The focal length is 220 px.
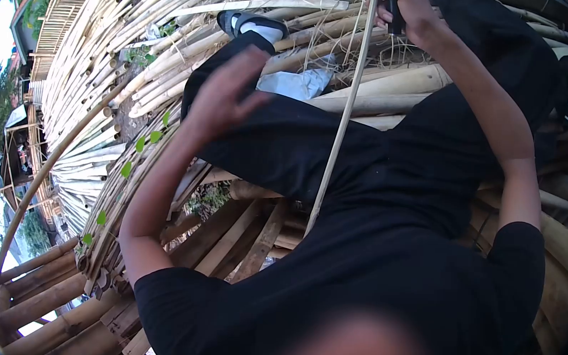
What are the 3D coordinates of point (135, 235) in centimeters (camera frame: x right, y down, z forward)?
(-23.7, 9.7, 28.6)

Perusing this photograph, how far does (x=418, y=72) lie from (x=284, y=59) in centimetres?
45.4

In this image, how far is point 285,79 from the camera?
2.150ft

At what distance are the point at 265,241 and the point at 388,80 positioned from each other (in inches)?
20.57

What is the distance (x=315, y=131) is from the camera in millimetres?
387

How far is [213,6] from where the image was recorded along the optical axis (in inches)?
28.25

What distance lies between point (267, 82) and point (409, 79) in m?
0.426

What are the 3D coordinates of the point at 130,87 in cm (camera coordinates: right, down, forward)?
(-107.3, -60.8, 115.1)

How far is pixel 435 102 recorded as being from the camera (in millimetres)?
326

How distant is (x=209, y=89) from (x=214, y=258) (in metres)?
0.431

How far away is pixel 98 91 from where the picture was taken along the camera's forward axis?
1447mm

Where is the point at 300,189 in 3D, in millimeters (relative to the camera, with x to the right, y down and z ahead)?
(33, 24, 438)

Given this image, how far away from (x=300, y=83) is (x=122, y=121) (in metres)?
1.756

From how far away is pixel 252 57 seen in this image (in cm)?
32.2

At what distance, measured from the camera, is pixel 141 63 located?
1242 mm

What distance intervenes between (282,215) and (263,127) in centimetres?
36.6

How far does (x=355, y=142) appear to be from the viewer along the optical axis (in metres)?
0.381

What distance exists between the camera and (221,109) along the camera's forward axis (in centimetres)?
31.8
